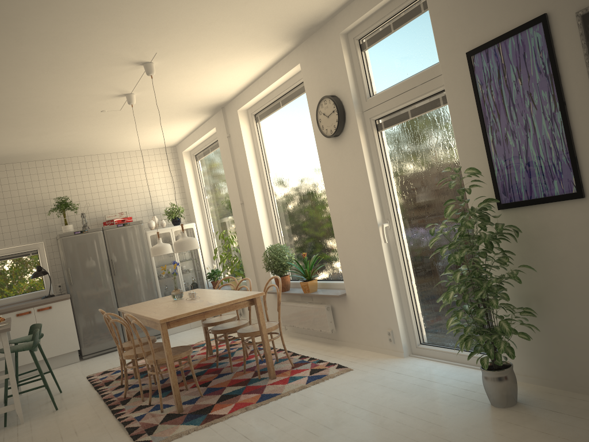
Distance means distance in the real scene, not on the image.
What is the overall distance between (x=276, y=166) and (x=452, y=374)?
3175 millimetres

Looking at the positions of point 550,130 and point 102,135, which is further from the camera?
point 102,135

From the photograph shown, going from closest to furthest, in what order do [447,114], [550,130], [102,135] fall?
[550,130] → [447,114] → [102,135]

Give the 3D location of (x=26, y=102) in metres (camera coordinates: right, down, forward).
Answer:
(-2.54, -1.09, 4.84)

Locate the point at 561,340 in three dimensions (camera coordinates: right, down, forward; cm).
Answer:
(155, 72, 296)

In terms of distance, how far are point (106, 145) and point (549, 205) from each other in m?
6.18

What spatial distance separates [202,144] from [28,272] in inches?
123

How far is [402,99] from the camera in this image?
3858mm

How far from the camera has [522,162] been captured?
2965mm

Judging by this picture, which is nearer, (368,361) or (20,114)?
(368,361)

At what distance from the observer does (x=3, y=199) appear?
23.4ft

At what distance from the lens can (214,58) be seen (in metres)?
4.69

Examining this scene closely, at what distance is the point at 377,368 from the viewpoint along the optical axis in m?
4.09

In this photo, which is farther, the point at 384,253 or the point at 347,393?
the point at 384,253

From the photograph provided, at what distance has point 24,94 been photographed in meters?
4.61

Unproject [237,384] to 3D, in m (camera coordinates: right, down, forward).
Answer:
(-0.50, 1.44, 4.41)

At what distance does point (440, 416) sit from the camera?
298cm

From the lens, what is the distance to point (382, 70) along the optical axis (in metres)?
4.04

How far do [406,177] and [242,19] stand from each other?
5.81ft

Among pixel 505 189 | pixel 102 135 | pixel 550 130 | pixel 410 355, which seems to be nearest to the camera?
pixel 550 130

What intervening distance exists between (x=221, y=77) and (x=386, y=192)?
7.30 ft

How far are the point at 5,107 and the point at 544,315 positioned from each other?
4911 millimetres

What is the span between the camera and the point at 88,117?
18.8ft
